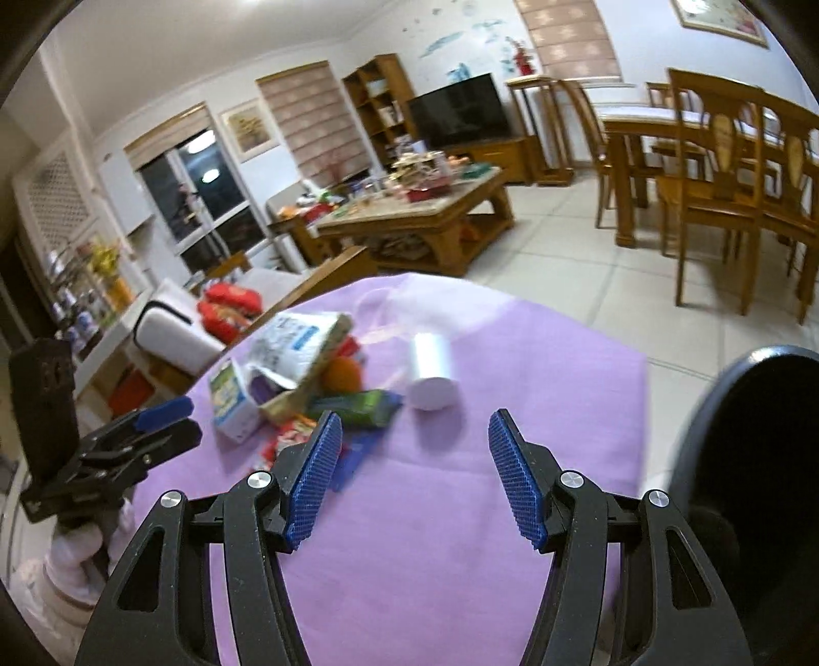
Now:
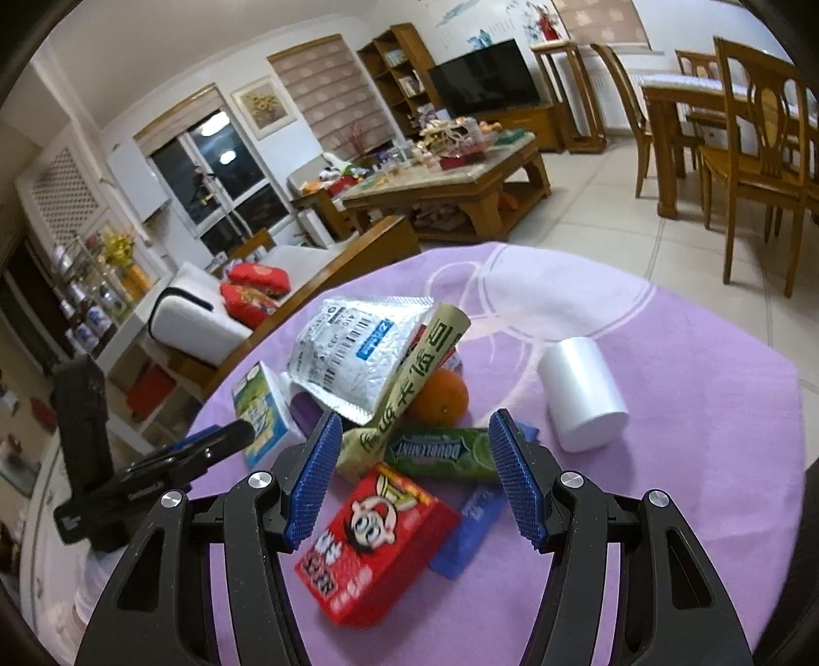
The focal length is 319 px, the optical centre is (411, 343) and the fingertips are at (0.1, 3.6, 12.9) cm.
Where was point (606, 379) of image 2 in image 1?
[439, 356]
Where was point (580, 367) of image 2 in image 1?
[422, 349]
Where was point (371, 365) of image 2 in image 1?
[300, 353]
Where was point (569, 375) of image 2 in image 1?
[414, 353]
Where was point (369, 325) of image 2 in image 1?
[302, 329]
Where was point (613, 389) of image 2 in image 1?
[445, 363]
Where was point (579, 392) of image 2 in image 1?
[417, 363]
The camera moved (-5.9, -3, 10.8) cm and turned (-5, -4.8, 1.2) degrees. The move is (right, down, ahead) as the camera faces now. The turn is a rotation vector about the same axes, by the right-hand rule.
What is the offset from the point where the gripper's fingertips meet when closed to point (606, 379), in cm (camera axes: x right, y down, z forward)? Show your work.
In image 1: (439, 356)
Lens distortion: too large to triangulate
Depth ≈ 14.7 cm
Right of the camera ≈ 10.4 cm
Down from the camera ≈ 2.0 cm
Offset = (right, down, depth) - fingertips = (10.4, 2.0, 14.7) - (0.1, 3.6, 12.9) = (10.3, -1.6, 1.8) cm
If I closed now, would that point be between the fingertips? no
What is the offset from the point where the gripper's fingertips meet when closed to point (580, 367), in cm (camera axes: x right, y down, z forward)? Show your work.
In image 1: (422, 349)
Lens distortion: too large to triangulate
Depth ≈ 15.5 cm
Right of the camera ≈ 9.1 cm
Down from the camera ≈ 1.3 cm
Offset = (right, down, depth) - fingertips = (9.1, 1.3, 15.5) - (0.1, 3.6, 12.9) = (9.0, -2.3, 2.6) cm
If I closed now, would that point be between the fingertips? no
